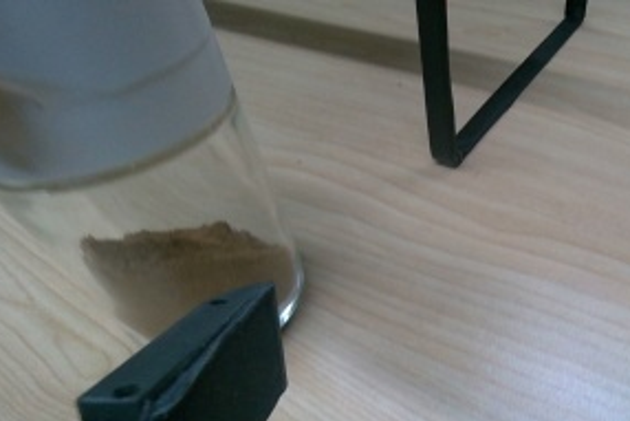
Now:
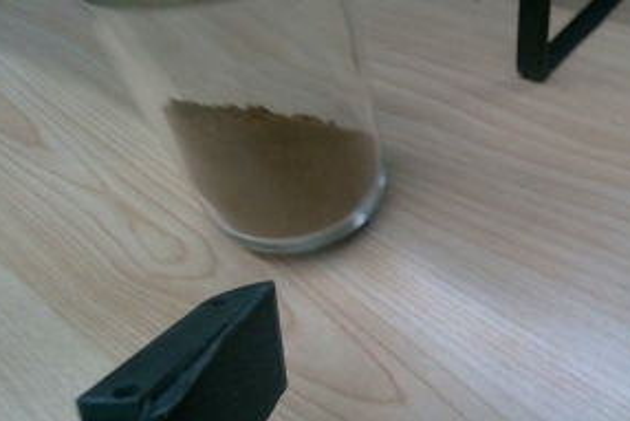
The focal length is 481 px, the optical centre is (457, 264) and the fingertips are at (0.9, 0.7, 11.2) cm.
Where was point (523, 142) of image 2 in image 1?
[438, 229]
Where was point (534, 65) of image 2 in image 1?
[445, 151]
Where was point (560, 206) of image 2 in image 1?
[467, 295]
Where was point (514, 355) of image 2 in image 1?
out of view
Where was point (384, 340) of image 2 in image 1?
out of view
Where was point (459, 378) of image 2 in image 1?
out of view
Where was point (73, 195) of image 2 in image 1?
out of view
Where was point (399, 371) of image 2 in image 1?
out of view
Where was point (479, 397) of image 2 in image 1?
out of view
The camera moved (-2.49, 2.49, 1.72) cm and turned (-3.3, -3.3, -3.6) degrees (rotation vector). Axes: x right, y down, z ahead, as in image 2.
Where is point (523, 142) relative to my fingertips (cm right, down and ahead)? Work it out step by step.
Same point in image 1: (438, 229)
Lens distortion: small
Corrected for the turn = (438, 229) rotated by (3.3, 3.3, 3.6) degrees = (469, 201)
Parallax in y = 201 - 142 = 59 px
Pixels from centre = 201 - 264 = -63 px
Depth = (focal length * move down - pixels from centre * move ahead) / parallax = (481 * 2.49 - (-63) * 1.72) / 59 = (1197.69 - (-108.36)) / 59 = 1306.05 / 59 = 22.1 cm
Right of the camera = (x - centre x) * depth / focal length = (523 - 457) * 22.1 / 481 = 3.0 cm
Down from the camera = (y - centre y) * depth / focal length = (142 - 264) * 22.1 / 481 = -5.6 cm
From the fingertips = (right, down, depth) - fingertips = (3.0, -5.6, 22.1) - (0.9, 0.7, 11.2) = (2.1, -6.3, 10.9) cm
Between the fingers? no
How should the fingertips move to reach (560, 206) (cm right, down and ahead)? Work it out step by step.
Same point in image 1: (467, 295)
Lens distortion: small
Corrected for the turn = (467, 295) rotated by (3.3, 3.3, 3.6) degrees = (494, 269)
Parallax in x = 494 - 560 = -66 px
Pixels from centre = 494 - 457 = 37 px
Depth = (focal length * move right - pixels from centre * move ahead) / parallax = (481 * (-2.49) - 37 * 1.72) / (-66) = (-1197.69 - 63.64) / (-66) = -1261.33 / (-66) = 19.1 cm
Right of the camera = (x - centre x) * depth / focal length = (560 - 457) * 19.1 / 481 = 4.1 cm
Down from the camera = (y - centre y) * depth / focal length = (206 - 264) * 19.1 / 481 = -2.3 cm
From the fingertips = (right, down, depth) - fingertips = (4.1, -2.3, 19.1) - (0.9, 0.7, 11.2) = (3.2, -3.0, 7.9) cm
Between the fingers? no
